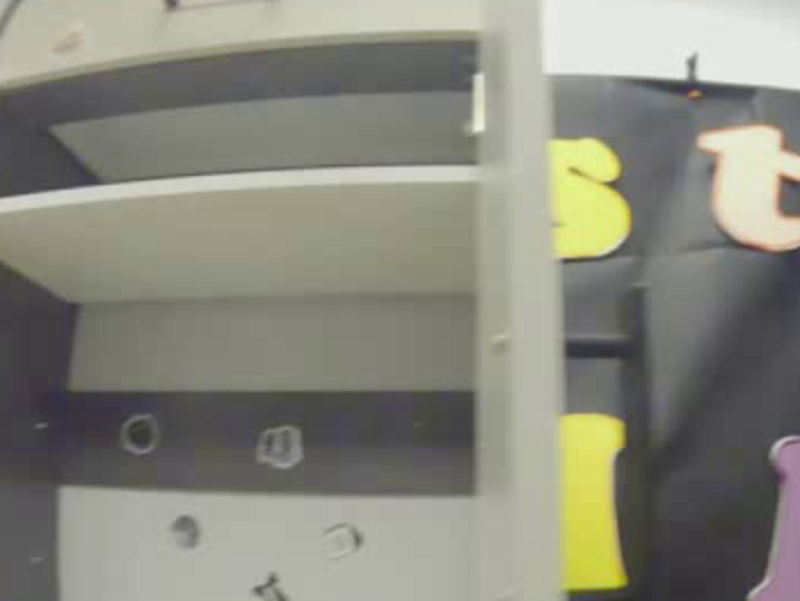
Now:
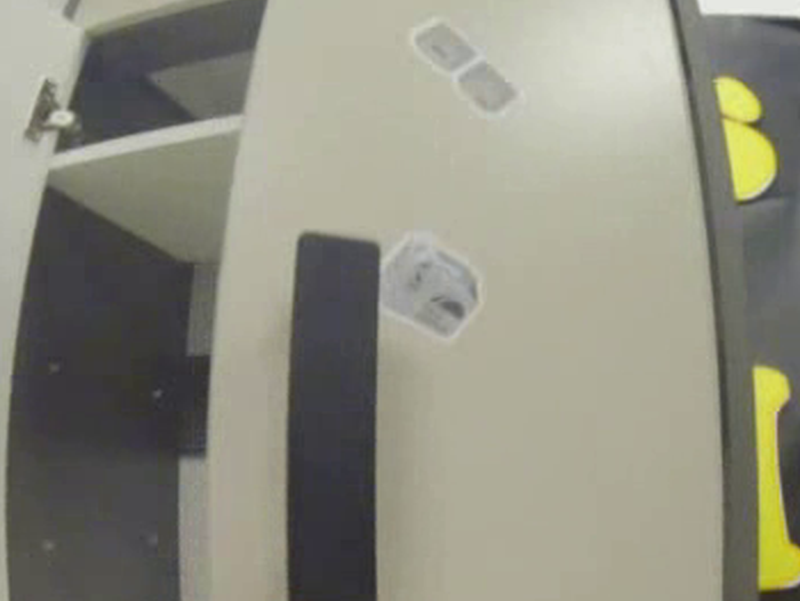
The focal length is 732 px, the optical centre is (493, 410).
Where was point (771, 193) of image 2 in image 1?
[622, 250]
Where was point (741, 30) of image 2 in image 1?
[610, 91]
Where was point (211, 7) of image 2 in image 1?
[108, 73]
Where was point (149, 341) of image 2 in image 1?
[36, 377]
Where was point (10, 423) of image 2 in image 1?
out of view
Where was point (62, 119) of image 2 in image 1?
out of view
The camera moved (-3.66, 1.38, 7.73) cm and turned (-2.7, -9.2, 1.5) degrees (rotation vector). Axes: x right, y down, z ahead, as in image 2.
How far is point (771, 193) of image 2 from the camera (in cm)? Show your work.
In image 1: (622, 250)
Lens distortion: too large to triangulate
Depth by eye ≈ 90.3 cm
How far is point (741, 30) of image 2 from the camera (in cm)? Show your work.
In image 1: (610, 91)
Lens distortion: too large to triangulate
Depth by eye ≈ 100.2 cm
